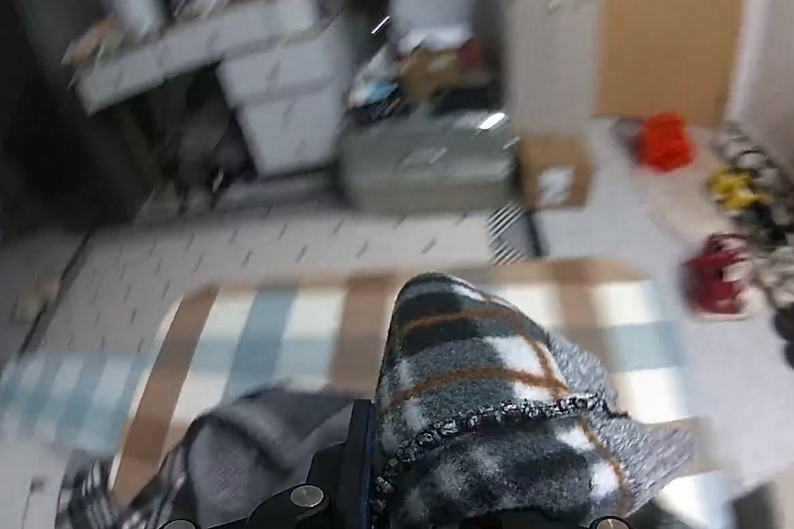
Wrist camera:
Compute the real length of the silver suitcase @ (455, 161). I need it in inches. Round it.
Looks like 18 inches.
Between the thick grey plaid fleece garment @ (497, 413) and the silver suitcase @ (455, 161), which is further from where the shot was taken?
The silver suitcase is farther.
